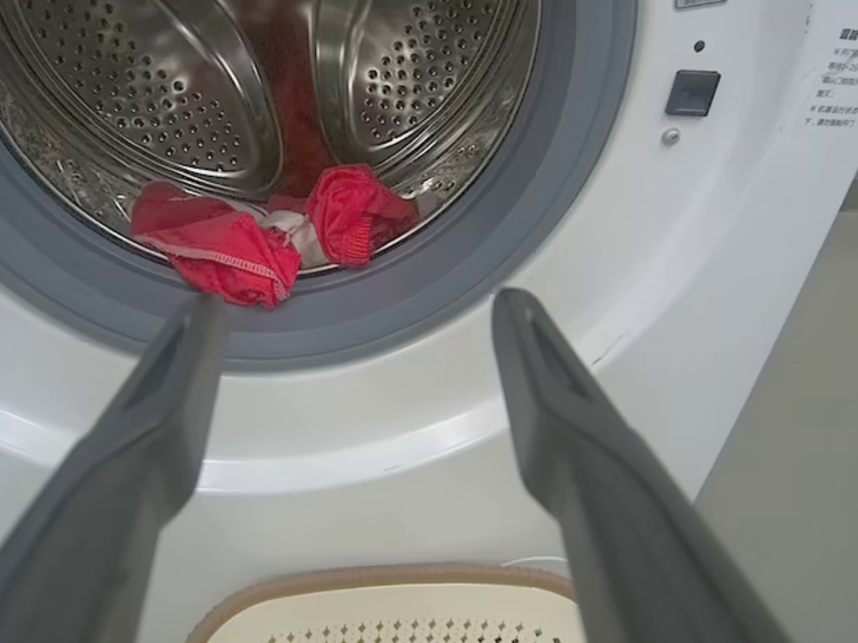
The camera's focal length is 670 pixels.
Given a 100 mm finger opening, is the red garment at [359, 215] too wide? Write 1 for yes and 0 for no. -> 0
Down or up in the picture: which way must the basket at [402, 640] go to end up at the red garment at [359, 215]? -> up
